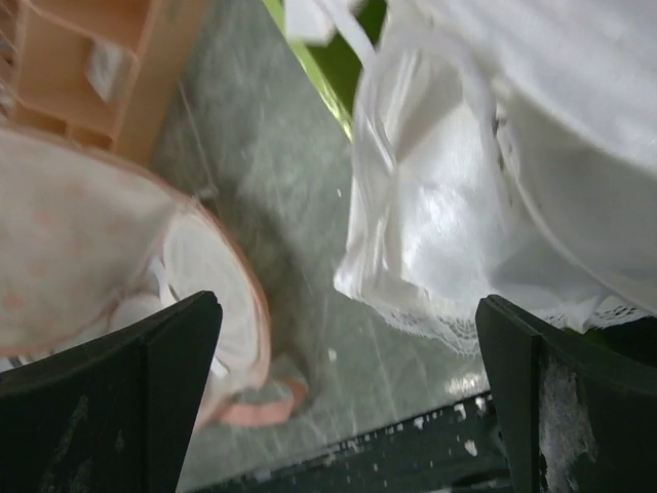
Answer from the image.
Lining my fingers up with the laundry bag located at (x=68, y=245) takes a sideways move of 275 mm to the left.
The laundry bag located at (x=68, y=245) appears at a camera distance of 416 mm.
